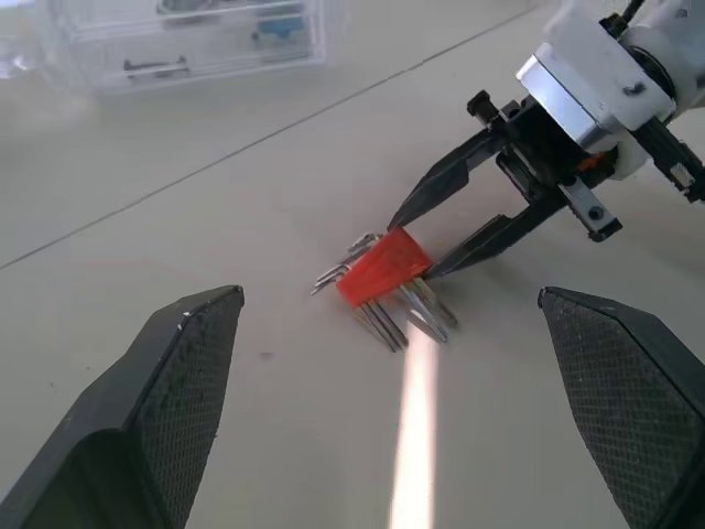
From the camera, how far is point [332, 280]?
Roughly 236 mm.
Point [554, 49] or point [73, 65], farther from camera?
Point [73, 65] sits farther back.
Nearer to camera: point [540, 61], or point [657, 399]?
Point [657, 399], I think.
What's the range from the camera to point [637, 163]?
It's about 197 mm away.
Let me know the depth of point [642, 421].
It's about 67 mm away.
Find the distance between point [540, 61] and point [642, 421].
Close to 151 mm.
